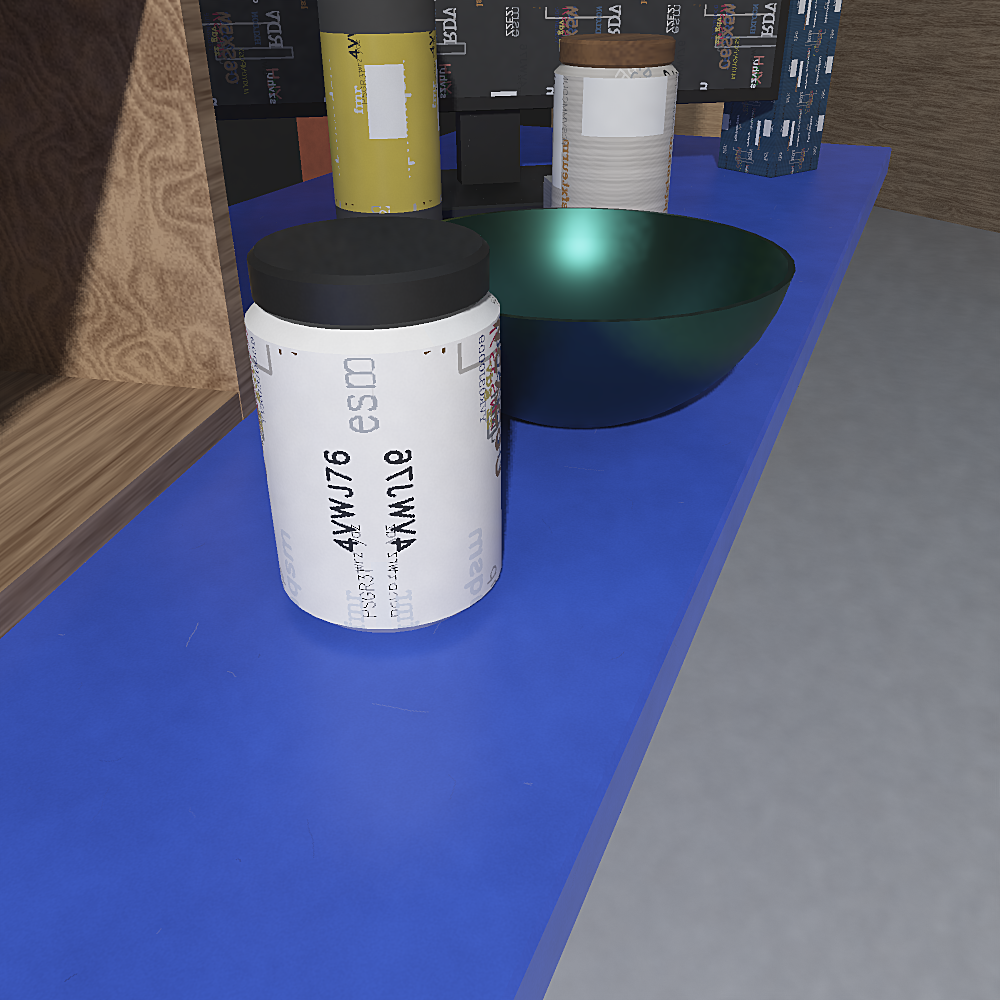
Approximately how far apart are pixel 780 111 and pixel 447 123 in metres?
3.536

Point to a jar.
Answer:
(379, 416)

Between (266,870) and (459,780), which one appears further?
(459,780)

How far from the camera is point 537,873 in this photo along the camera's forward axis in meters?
0.226

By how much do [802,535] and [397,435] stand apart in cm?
169.7

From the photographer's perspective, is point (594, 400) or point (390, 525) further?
point (594, 400)

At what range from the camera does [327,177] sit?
3.157 ft

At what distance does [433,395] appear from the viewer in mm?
267

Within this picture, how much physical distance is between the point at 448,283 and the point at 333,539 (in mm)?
84

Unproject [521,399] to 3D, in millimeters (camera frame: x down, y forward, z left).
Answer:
(-43, 404, -9)

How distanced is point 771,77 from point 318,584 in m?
0.780

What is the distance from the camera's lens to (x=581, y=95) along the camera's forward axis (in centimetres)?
58.4

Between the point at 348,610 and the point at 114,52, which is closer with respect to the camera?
the point at 348,610

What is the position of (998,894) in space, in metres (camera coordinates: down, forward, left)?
(0.471, 1.136, -0.595)

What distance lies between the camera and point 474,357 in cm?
27.2

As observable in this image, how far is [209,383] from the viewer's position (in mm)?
447

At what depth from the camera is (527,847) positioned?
0.233 meters

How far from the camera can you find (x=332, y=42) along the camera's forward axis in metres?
0.607
